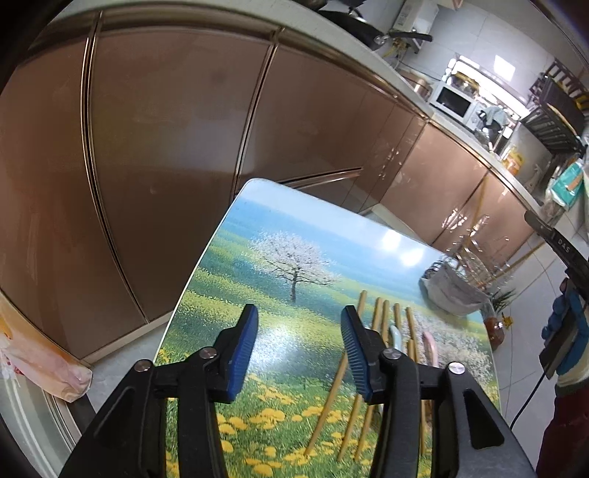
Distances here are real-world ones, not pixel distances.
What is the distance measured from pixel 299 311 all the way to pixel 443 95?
189.0 cm

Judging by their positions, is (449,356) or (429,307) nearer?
(449,356)

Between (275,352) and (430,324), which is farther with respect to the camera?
(430,324)

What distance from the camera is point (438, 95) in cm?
117.4

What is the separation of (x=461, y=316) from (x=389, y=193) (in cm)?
112.0

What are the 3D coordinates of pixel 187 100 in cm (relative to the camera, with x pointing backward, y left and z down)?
(-22.3, 14.7, -19.8)

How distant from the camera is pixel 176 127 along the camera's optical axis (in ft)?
0.796

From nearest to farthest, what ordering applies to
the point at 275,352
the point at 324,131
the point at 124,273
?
the point at 275,352 → the point at 124,273 → the point at 324,131

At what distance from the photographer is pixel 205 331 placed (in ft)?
0.691

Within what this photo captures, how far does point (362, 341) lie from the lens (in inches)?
3.19

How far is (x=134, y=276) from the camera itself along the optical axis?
360 millimetres

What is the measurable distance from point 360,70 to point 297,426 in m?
0.640

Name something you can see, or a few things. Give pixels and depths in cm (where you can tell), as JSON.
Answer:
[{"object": "landscape-print table", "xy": [295, 228], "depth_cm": 37.0}, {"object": "pink spoon", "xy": [429, 340], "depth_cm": 29.1}, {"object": "pale blue spoon", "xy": [396, 336], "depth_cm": 26.9}, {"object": "wire mesh utensil holder", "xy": [471, 260]}]

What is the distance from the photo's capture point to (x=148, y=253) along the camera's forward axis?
0.357 m

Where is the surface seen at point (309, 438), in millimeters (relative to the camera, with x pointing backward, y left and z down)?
(-166, -10, 185)

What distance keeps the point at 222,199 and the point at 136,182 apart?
18.8cm

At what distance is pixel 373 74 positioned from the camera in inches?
16.41

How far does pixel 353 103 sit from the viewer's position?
0.472 m
